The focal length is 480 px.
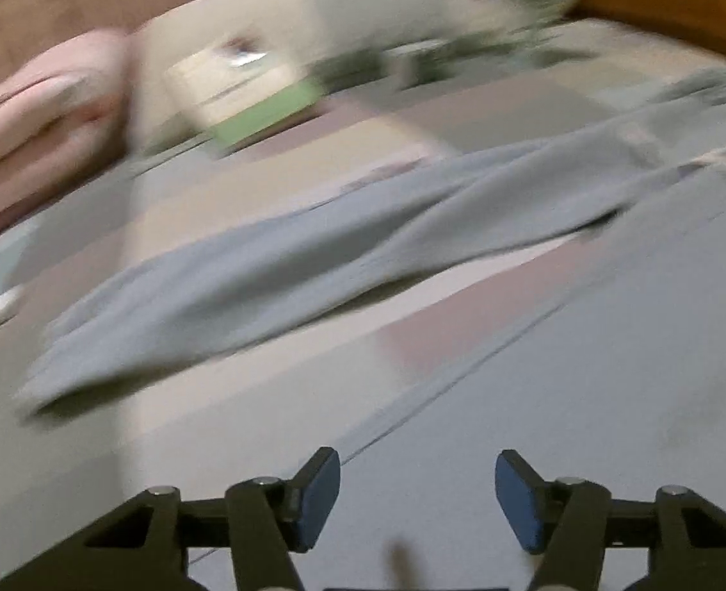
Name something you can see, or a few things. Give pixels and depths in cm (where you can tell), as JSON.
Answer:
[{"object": "pink folded blanket", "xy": [18, 139]}, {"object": "pale pillow", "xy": [319, 36], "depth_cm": 70.9}, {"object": "hoodie", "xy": [646, 376], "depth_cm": 23.1}, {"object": "green-and-white book", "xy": [242, 100], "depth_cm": 66.5}, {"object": "patchwork bedsheet", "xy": [178, 415], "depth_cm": 29.2}]

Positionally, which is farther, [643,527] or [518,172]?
[518,172]

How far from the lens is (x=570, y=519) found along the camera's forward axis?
0.08 meters

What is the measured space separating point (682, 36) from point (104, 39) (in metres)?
1.25

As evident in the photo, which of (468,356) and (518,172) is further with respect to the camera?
(518,172)

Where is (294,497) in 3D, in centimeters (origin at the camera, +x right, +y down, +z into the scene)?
(-1.7, 4.5, 10.2)

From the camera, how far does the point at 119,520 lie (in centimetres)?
7.8

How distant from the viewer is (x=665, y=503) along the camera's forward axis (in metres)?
0.07

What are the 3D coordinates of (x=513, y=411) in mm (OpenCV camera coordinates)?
(79, 61, 239)

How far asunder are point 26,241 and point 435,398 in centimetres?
77.1

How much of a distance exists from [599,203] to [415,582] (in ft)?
1.00

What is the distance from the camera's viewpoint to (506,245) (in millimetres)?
339

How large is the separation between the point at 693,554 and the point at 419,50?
717 mm

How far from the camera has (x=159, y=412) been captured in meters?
0.30

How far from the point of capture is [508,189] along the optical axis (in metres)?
0.36

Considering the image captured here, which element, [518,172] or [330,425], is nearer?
[330,425]

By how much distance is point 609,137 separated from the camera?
1.251 ft

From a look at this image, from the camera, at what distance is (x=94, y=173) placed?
0.81 meters
